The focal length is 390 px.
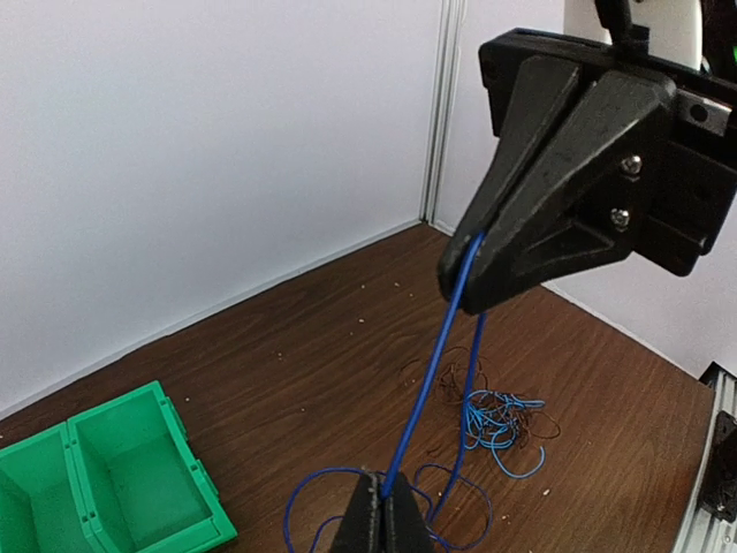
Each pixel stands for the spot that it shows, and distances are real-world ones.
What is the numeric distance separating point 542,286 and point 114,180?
72.7 centimetres

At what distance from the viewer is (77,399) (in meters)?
0.416

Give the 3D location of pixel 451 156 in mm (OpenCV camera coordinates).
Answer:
(161, -288, 803)

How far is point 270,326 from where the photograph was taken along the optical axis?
57.0 cm

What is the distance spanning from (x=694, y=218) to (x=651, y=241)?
0.020m

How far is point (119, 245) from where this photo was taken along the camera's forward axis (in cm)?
45.0

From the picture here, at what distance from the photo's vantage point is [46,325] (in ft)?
1.335

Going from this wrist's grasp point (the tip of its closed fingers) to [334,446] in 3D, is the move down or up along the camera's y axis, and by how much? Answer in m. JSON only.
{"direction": "down", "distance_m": 0.128}

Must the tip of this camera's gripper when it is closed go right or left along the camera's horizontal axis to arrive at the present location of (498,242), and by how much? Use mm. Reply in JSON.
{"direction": "right", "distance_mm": 26}

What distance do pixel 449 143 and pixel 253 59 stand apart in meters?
0.472

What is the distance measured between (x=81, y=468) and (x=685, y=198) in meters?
0.469

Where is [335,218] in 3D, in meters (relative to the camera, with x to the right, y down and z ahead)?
(-0.081, -0.132, 0.724)

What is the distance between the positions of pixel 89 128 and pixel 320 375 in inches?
17.21

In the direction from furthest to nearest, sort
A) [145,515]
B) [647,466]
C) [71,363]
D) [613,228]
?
[71,363] → [647,466] → [145,515] → [613,228]

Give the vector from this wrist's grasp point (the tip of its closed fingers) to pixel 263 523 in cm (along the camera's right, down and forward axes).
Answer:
(-11.8, 18.6, 24.0)

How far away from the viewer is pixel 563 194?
0.080m

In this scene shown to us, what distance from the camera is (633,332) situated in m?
0.636

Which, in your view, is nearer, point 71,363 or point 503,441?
point 503,441

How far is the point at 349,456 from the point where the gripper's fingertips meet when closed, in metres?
0.344

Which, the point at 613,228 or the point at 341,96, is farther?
the point at 341,96

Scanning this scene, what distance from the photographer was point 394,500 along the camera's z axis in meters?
0.076

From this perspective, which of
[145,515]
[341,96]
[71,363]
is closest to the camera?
[145,515]

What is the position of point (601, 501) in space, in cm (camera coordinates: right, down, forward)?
(26.1, 24.9, 35.5)

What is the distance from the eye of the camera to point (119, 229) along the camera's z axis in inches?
17.33

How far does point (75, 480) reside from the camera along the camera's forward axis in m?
0.258

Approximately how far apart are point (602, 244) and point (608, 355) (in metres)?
0.551

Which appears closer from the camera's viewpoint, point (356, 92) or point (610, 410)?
point (610, 410)
